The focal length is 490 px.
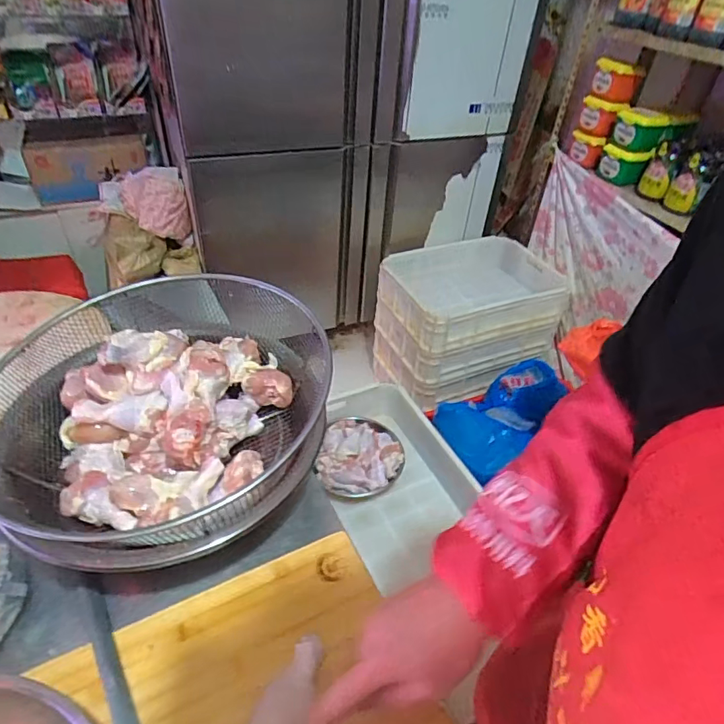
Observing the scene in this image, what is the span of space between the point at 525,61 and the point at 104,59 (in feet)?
4.79

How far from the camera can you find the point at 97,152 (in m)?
1.65

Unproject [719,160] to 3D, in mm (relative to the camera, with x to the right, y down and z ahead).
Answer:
(941, -531, 1296)

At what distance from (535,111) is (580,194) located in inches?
22.32

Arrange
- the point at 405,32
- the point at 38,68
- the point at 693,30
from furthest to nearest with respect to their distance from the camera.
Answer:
the point at 38,68 > the point at 405,32 > the point at 693,30

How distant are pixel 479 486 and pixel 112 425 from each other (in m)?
0.94

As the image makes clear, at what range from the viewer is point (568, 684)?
0.31 metres

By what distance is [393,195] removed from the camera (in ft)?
6.37

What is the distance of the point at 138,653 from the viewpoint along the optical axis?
49.8cm

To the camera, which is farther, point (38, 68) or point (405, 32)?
point (38, 68)

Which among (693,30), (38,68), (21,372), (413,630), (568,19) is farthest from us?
(568,19)

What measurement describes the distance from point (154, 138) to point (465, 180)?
3.985 feet

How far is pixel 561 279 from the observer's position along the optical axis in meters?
1.80

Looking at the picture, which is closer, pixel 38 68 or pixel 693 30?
pixel 693 30

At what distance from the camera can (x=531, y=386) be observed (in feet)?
5.07

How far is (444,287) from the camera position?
1.72 metres

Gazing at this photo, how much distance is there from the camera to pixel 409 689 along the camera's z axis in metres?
0.39

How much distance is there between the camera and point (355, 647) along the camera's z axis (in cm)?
50.8

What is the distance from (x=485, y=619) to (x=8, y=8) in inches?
78.45

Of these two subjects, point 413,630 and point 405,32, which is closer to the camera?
point 413,630

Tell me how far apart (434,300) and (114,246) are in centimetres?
105.6

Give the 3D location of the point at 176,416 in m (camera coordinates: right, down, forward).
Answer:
(-0.211, 0.062, 0.560)

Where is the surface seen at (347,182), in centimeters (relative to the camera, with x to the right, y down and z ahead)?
(-5.1, -64.5, 177.1)
